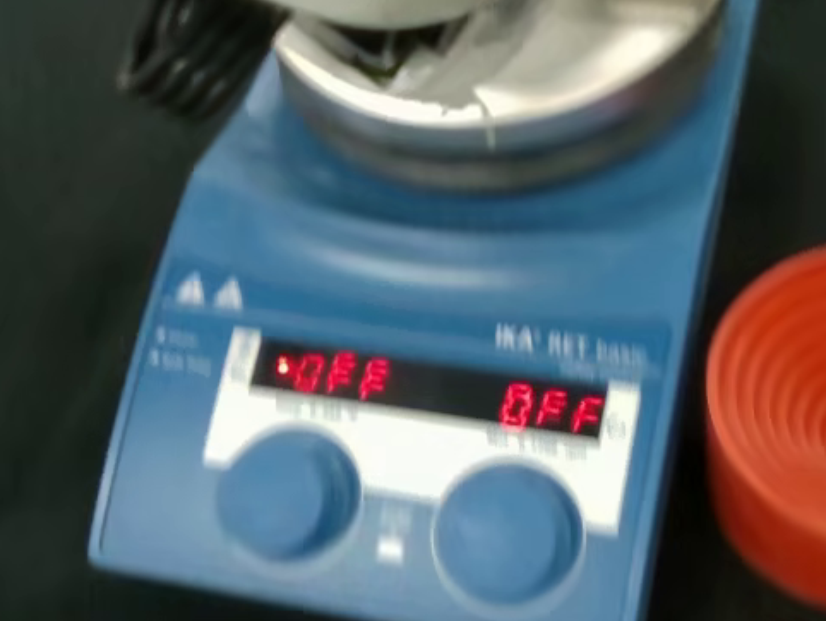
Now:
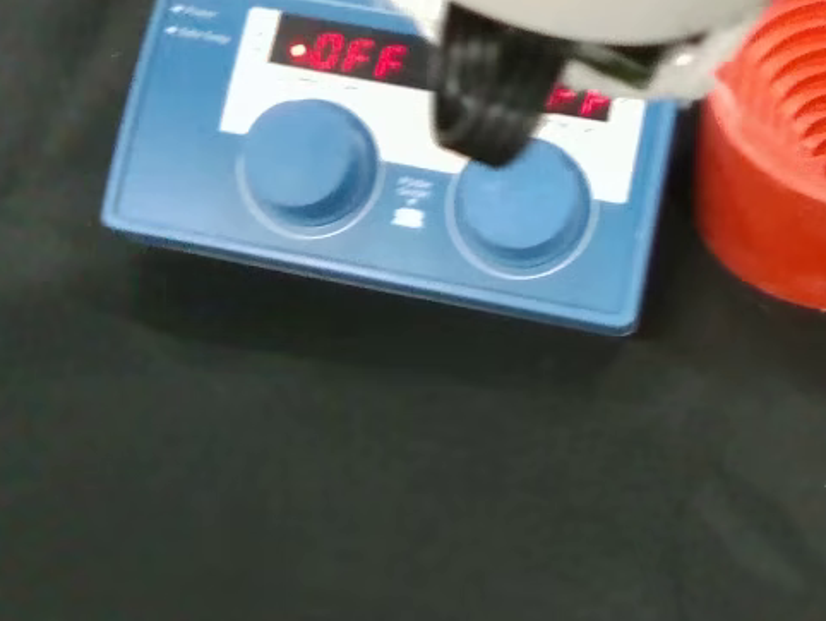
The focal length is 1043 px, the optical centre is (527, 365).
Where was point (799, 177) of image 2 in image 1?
[802, 504]
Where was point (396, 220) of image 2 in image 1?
[378, 552]
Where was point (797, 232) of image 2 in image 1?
[807, 555]
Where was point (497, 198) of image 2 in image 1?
[481, 529]
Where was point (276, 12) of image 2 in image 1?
[257, 333]
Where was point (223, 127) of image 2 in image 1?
[207, 457]
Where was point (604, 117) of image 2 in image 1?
[594, 433]
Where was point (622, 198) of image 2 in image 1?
[611, 530]
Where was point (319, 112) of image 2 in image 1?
[300, 441]
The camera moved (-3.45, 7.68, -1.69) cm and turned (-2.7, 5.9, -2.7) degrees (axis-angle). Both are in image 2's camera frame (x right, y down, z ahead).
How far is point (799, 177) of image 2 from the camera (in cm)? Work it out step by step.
Match in image 1: (802, 504)
Lens distortion: small
With the camera's turn undone = (802, 504) rotated by (2.7, -5.9, 2.7) degrees = (683, 462)
Parallax in y = 462 - 177 = 285 px
Pixels from centre = 462 - 365 = 97 px
Depth = (focal length * move down - pixels from centre * move ahead) / parallax = (1043 * 7.68 - 97 * (-1.69)) / 285 = (8010.24 - (-163.93)) / 285 = 8174.17 / 285 = 28.7 cm
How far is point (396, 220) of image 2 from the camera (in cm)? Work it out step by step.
Match in image 1: (378, 552)
Lens distortion: small
With the camera's turn undone = (378, 552) rotated by (2.7, -5.9, 2.7) degrees = (260, 495)
Parallax in y = 495 - 220 = 275 px
Pixels from centre = 495 - 365 = 130 px
Depth = (focal length * move down - pixels from centre * move ahead) / parallax = (1043 * 7.68 - 130 * (-1.69)) / 275 = (8010.24 - (-219.7)) / 275 = 8229.94 / 275 = 29.9 cm
